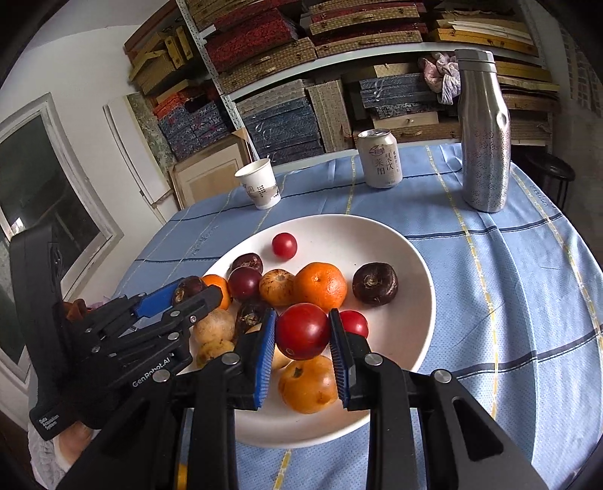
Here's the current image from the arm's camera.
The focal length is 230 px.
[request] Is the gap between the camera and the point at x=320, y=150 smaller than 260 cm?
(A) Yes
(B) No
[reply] A
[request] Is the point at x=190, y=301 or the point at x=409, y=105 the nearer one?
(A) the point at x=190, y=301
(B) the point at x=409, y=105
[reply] A
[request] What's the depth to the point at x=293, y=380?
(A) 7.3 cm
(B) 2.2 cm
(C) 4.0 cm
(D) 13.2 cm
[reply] D
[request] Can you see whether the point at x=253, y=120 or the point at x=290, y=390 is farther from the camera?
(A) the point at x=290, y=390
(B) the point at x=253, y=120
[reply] B
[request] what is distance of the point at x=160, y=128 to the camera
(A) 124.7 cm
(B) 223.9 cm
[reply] A
